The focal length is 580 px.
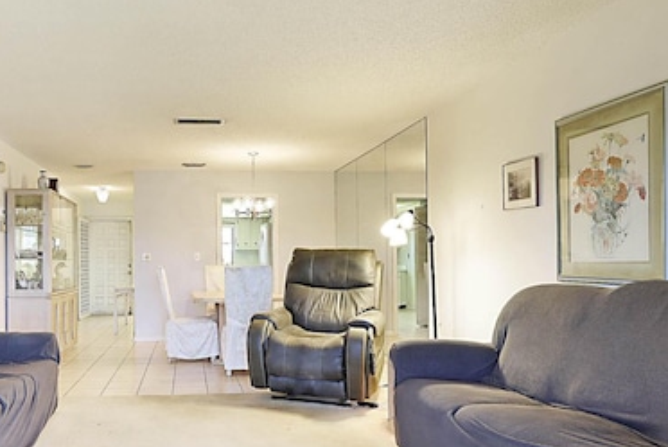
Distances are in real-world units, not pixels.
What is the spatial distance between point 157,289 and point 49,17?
5.23 meters

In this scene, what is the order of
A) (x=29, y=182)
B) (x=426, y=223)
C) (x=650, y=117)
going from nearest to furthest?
(x=650, y=117)
(x=426, y=223)
(x=29, y=182)

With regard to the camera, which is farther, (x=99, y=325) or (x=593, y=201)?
(x=99, y=325)

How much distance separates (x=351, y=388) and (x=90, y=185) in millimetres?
6578

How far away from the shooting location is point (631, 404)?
7.46 ft

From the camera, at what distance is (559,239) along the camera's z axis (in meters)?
3.50

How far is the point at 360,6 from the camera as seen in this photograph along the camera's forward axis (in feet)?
9.59

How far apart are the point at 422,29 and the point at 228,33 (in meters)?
1.04

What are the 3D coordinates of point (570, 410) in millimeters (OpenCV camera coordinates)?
(955, 775, 2493)

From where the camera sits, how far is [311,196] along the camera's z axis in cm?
838

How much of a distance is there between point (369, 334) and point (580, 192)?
1.64 m

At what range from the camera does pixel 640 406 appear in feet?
7.33

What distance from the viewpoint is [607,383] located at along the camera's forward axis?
242 centimetres

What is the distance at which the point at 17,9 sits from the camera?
267cm

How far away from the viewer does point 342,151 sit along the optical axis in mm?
6795

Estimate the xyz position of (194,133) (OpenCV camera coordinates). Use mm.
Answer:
(-1358, -862, 5494)

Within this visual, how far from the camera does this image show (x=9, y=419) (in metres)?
2.66

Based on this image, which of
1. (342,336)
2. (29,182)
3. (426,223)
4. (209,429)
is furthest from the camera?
(29,182)

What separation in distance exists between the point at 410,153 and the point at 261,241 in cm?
319

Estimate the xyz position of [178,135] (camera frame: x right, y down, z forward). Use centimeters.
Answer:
(-153, -85, 553)

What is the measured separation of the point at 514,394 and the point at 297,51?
7.24 feet

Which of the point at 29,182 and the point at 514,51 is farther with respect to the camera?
the point at 29,182

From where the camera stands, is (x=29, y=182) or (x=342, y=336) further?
(x=29, y=182)
